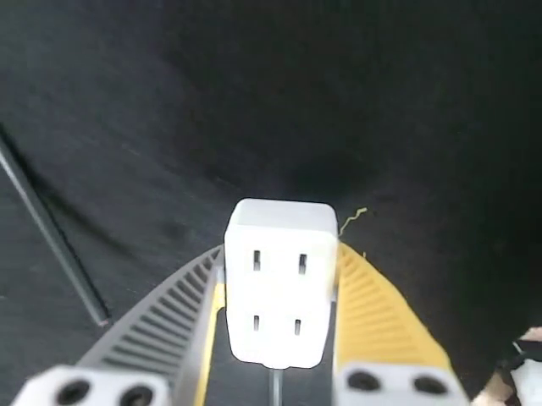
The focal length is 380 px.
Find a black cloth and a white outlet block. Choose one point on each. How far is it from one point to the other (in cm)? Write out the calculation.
Black cloth: at (151, 113), depth: about 13.2 cm
White outlet block: at (281, 244), depth: about 10.9 cm
Difference across the image: about 6.1 cm
Depth difference = 13.2 - 10.9 = 2.3 cm
Total distance = sqrt(difference across the image^2 + depth difference^2) = sqrt(6.1^2 + 2.3^2) = 6.5 cm
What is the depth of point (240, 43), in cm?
12.2
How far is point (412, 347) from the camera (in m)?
0.084
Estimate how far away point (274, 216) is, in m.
0.113
